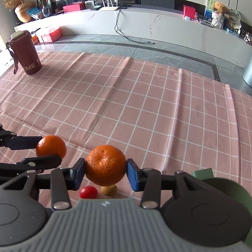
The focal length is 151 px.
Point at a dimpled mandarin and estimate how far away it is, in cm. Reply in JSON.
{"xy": [106, 164], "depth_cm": 12.2}
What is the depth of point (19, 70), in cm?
51.5
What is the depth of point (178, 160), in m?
0.254
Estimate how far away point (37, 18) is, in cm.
152.5
